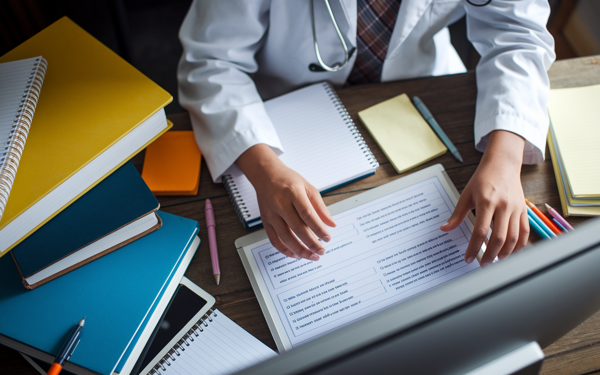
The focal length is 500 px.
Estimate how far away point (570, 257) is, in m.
0.360
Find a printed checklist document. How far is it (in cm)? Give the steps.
Location: (363, 258)
Edge pixels: (263, 310), (471, 216)
Apparent size = sqrt((471 - 263)**2 + (310 - 216)**2) = 228 px
Physical size ~ 27.8 cm
Distance from the camera = focal length * physical size / apparent size = 500 * 27.8 / 228 = 61.0 cm
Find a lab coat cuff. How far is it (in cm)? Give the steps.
Location: (516, 128)
Edge pixels: (475, 124), (545, 143)
Apparent size = sqrt((545 - 475)**2 + (143 - 124)**2) = 73 px
Physical size ~ 9.9 cm
Distance from the camera = focal length * physical size / apparent size = 500 * 9.9 / 73 = 67.8 cm
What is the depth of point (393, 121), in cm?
72.5
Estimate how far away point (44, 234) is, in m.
0.566
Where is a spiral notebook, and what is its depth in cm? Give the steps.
Location: (308, 146)
Edge pixels: (233, 203), (348, 116)
Apparent size = sqrt((348 - 233)**2 + (203 - 116)**2) = 144 px
Physical size ~ 20.4 cm
Distance from the camera = focal length * physical size / apparent size = 500 * 20.4 / 144 = 70.8 cm
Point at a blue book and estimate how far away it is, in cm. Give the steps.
Location: (89, 228)
Edge pixels: (19, 272), (149, 190)
Apparent size = sqrt((149 - 19)**2 + (272 - 190)**2) = 154 px
Physical size ~ 18.0 cm
Distance from the camera = focal length * physical size / apparent size = 500 * 18.0 / 154 = 58.4 cm
